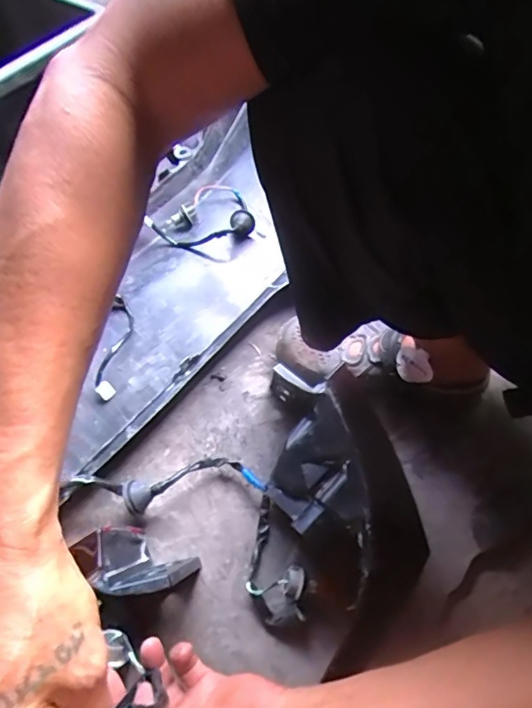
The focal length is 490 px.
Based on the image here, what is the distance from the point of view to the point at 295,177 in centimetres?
29.7

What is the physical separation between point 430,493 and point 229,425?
0.26 metres

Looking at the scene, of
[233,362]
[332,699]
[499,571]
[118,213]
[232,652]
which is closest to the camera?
[118,213]

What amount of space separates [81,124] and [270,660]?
501 millimetres

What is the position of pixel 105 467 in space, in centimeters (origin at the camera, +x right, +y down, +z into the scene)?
(-18.3, 12.9, 56.2)

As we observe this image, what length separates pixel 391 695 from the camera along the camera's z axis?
11.50 inches

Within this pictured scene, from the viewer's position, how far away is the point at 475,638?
11.77 inches

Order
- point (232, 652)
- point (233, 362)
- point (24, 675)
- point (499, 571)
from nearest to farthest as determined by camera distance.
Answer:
point (24, 675) → point (232, 652) → point (499, 571) → point (233, 362)

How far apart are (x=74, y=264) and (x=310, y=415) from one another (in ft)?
1.08

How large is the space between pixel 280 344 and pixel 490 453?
302mm

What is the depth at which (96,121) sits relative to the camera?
0.798 ft

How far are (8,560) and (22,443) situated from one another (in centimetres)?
5.4

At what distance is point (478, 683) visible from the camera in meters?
0.28

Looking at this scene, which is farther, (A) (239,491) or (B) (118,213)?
(A) (239,491)

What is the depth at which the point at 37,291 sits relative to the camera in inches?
9.65

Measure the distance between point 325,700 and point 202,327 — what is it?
465 mm

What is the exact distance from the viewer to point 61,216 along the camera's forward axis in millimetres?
244

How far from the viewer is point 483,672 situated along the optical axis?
10.93 inches

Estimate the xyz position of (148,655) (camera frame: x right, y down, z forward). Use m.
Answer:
(-0.089, 0.230, 0.377)

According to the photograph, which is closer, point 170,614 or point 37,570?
point 37,570

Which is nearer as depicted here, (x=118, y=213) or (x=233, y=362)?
(x=118, y=213)

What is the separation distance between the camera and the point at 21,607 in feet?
0.75

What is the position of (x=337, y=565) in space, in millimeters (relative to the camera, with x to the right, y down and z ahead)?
(75, 221, 516)
